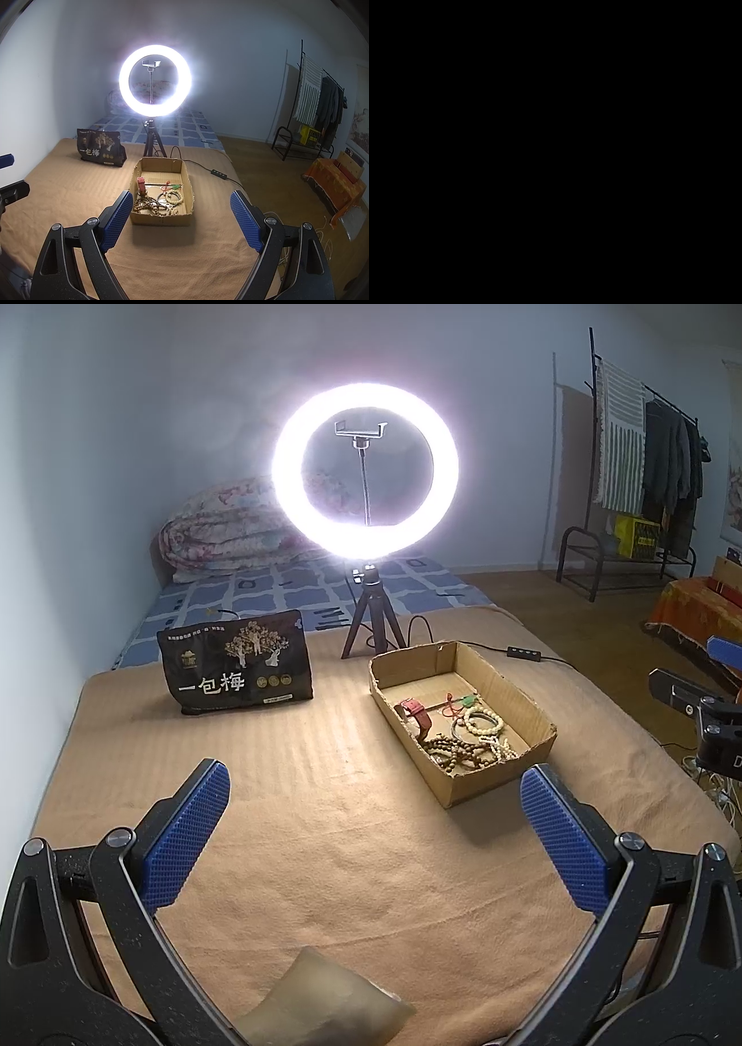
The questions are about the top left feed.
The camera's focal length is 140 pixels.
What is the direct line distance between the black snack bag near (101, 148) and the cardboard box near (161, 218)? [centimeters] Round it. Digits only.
39

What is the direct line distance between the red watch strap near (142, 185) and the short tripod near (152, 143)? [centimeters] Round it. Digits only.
19

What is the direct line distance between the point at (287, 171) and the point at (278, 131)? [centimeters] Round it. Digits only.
62

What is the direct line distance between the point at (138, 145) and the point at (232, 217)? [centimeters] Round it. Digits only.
56

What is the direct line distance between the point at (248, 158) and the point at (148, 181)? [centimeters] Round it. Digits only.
128

